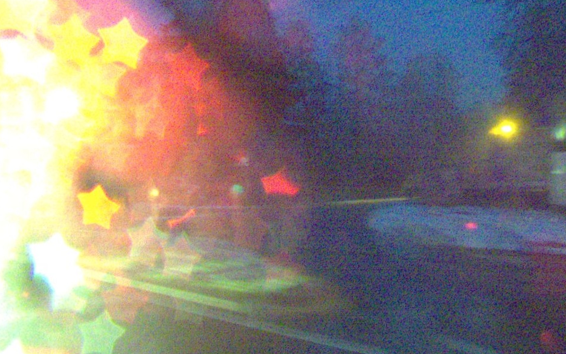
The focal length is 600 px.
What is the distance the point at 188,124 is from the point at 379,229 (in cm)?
2290

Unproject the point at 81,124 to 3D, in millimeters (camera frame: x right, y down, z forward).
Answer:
(-12929, -3271, 39324)

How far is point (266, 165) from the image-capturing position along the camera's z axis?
38.7 metres

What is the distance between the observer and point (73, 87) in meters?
41.3

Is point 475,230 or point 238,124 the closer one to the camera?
point 475,230

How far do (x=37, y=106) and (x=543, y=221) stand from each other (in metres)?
36.5

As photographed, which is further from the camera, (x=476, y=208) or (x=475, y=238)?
(x=476, y=208)

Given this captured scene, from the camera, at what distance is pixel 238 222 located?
22498 mm

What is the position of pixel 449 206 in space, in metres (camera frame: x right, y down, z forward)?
(7.38, 1.28, 26.48)

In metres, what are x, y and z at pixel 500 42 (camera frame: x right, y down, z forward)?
(15.23, -9.10, 41.46)

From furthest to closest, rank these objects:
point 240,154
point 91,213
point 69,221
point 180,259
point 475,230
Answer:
point 240,154 → point 91,213 → point 69,221 → point 475,230 → point 180,259

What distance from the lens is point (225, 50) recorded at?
38311 millimetres

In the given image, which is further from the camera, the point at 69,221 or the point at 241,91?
the point at 241,91

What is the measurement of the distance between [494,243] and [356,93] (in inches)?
2281

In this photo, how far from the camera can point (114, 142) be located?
4062cm

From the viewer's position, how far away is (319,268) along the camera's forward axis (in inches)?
426

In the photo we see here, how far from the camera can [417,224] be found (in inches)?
701

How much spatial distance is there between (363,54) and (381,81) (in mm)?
4491

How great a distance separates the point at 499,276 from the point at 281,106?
31.1 metres

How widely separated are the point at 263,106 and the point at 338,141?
17.4 meters

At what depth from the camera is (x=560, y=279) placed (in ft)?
29.7

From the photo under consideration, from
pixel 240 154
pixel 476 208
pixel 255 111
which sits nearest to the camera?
pixel 476 208

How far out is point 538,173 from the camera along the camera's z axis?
764 inches
